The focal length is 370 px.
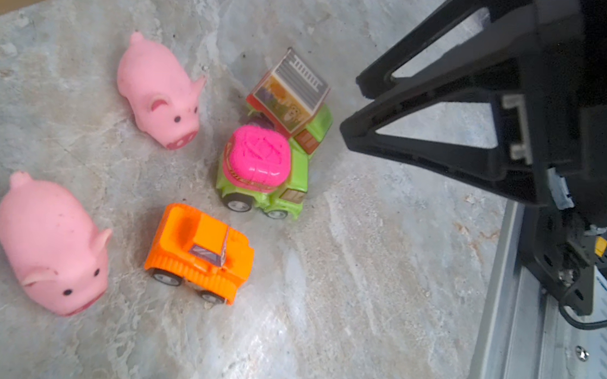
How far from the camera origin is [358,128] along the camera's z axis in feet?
0.601

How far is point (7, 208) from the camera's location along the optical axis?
10.2 cm

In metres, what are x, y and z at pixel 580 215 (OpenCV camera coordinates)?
(0.219, 0.021, 0.369)

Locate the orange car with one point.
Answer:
(200,253)

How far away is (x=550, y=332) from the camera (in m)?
0.313

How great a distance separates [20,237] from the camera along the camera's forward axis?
101 mm

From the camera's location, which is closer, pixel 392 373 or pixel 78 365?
pixel 78 365

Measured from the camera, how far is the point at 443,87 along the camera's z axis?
15.2 centimetres

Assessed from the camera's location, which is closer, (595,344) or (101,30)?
(101,30)

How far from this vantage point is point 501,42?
0.444 ft

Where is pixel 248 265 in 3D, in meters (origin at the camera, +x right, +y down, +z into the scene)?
(-0.024, 0.030, 0.152)

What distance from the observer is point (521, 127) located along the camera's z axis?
151 mm

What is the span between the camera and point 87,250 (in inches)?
4.38

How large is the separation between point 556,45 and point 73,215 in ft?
0.517

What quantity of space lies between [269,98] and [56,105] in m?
0.102

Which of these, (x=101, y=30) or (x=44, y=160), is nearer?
(x=44, y=160)

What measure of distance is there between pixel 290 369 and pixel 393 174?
0.477ft

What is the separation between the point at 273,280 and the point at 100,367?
88 mm
